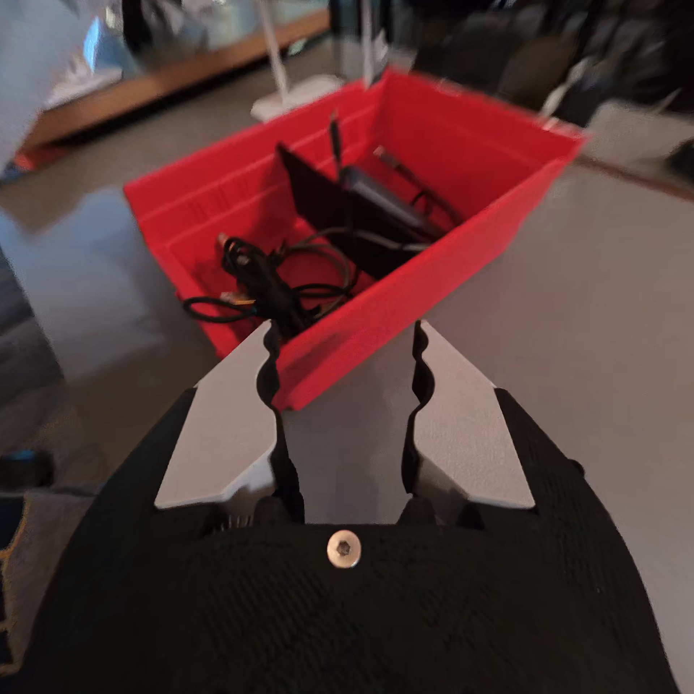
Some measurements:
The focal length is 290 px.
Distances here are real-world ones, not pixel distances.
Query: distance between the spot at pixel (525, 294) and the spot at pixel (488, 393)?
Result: Around 22.9 centimeters.
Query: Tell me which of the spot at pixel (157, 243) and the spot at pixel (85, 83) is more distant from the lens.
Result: That's the spot at pixel (85, 83).
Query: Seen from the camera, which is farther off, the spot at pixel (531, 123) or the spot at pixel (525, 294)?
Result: The spot at pixel (525, 294), it's more distant.
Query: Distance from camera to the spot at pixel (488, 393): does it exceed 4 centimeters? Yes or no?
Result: yes
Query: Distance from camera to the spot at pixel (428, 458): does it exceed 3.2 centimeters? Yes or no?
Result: yes
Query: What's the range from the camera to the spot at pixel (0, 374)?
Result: Estimated at 115.1 centimeters.
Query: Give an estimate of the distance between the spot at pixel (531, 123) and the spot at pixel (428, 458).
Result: approx 28.2 centimeters
